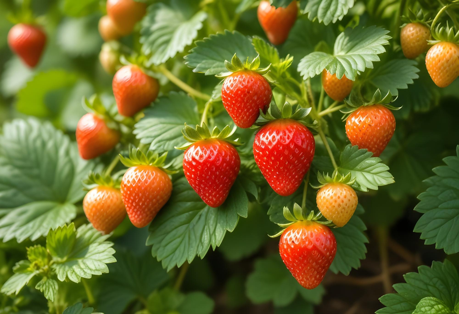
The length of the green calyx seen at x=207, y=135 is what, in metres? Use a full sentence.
The overall length of the green calyx seen at x=207, y=135 works out to 0.031 m.

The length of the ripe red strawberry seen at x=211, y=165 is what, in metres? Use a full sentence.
The overall length of the ripe red strawberry seen at x=211, y=165 works out to 0.046 m.

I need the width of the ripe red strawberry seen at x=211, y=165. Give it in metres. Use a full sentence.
A gripper closing on the ripe red strawberry seen at x=211, y=165 needs an opening of about 0.031 m.

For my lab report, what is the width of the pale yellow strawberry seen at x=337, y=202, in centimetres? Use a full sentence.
A gripper closing on the pale yellow strawberry seen at x=337, y=202 needs an opening of about 2.2 cm.

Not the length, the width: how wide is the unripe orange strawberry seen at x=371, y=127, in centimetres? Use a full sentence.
Side to side, the width of the unripe orange strawberry seen at x=371, y=127 is about 2.7 cm.

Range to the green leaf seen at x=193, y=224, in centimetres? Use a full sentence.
The estimated depth of the green leaf seen at x=193, y=224 from the camera is 32.2 cm.

